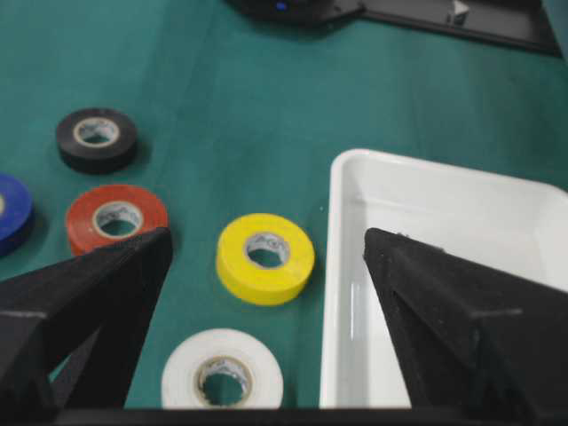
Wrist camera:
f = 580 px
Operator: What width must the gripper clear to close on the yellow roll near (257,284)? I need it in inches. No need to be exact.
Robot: It's about 3 inches across.
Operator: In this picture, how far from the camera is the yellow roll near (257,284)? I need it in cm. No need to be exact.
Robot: About 41 centimeters.
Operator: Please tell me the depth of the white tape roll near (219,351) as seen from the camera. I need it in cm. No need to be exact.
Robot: 37 centimeters.
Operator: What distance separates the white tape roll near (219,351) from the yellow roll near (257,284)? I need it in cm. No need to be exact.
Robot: Roughly 6 centimeters.
